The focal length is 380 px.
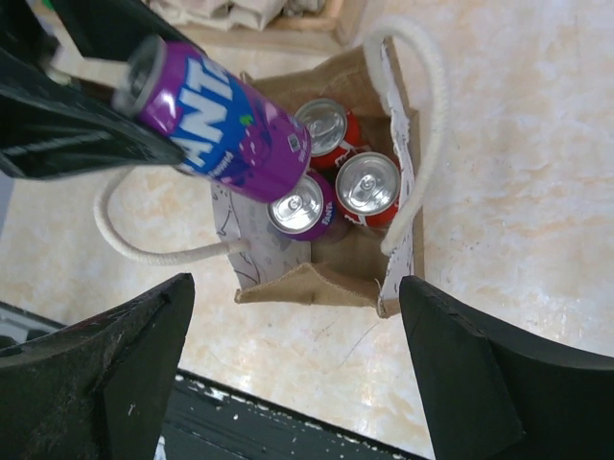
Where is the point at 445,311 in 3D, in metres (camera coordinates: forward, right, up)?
(0.104, 0.038, -0.022)

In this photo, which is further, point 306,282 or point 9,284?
point 9,284

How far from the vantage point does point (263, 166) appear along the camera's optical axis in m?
0.233

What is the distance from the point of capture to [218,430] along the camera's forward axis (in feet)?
1.503

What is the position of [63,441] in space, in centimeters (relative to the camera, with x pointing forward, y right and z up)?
(6.9, -4.5, -3.9)

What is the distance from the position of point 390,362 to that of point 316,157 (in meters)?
0.230

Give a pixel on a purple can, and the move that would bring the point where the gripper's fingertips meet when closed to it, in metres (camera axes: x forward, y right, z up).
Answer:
[297,206], offset (0.186, -0.004, 0.044)

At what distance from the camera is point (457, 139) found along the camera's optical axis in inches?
15.97

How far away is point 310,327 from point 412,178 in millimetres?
228

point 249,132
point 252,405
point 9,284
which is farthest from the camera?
point 9,284

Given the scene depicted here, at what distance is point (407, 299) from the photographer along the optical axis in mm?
140

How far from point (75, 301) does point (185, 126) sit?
1.682 feet

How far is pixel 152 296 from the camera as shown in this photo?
114 mm

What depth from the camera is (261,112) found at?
0.744 feet

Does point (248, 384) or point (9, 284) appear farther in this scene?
point (9, 284)

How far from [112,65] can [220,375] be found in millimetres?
528

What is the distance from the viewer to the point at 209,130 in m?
0.202

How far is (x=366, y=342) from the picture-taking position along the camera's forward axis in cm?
41.1
